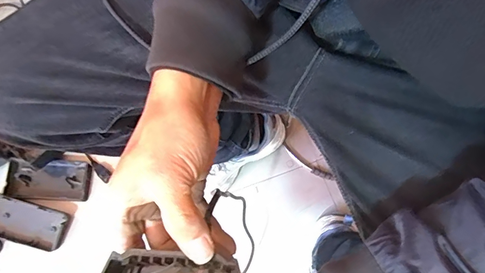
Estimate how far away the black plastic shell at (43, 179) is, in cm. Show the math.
Endpoints: (6, 179), (91, 181)
Actual size ≈ 17.9 cm
Apparent size = sqrt((91 - 6)^2 + (181 - 179)^2) = 85 px
Focal length ≈ 380 px
Distance from the camera = focal length * actual size / apparent size = 380 * 17.9 / 85 = 80.0 cm
